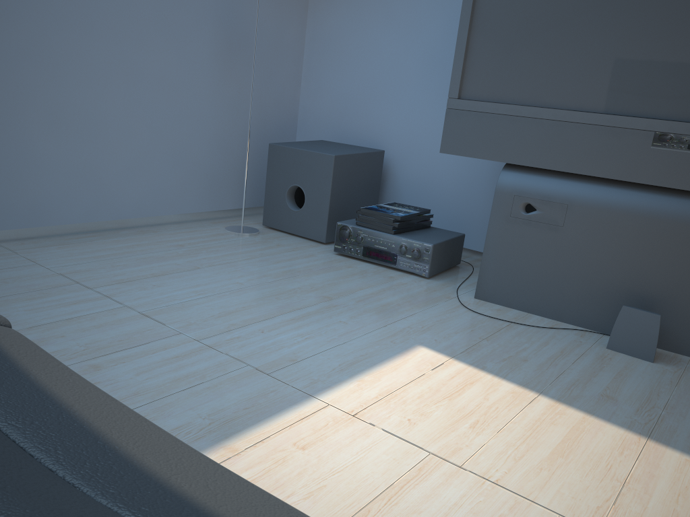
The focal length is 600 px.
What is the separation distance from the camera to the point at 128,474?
1.34 ft

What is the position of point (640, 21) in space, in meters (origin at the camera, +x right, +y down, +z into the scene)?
(0.90, -0.72, 1.82)

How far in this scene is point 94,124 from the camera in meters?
2.37

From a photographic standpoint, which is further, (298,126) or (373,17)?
(298,126)

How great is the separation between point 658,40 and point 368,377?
4.41 feet

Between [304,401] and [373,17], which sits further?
[373,17]

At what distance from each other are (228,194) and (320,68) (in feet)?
2.75

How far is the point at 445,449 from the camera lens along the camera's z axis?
46.1 inches

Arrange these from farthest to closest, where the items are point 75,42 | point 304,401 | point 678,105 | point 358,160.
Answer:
point 358,160 → point 75,42 → point 678,105 → point 304,401

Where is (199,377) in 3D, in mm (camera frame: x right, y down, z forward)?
(-328, 267, 1344)

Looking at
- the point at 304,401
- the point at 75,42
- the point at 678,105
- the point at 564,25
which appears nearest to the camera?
the point at 304,401

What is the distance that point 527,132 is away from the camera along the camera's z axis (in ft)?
6.66

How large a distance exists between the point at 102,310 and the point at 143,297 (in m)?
0.16

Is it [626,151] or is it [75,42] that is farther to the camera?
[75,42]

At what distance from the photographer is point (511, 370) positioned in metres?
1.58

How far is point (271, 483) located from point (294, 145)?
80.9 inches

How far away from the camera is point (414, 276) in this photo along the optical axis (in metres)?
2.38

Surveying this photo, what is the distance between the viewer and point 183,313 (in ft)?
5.61

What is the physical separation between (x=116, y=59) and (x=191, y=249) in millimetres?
812

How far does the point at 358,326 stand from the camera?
5.79 ft

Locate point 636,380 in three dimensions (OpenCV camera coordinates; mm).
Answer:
(788, 329, 1615)

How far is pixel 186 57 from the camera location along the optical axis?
2.64 metres

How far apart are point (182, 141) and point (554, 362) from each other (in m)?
1.89
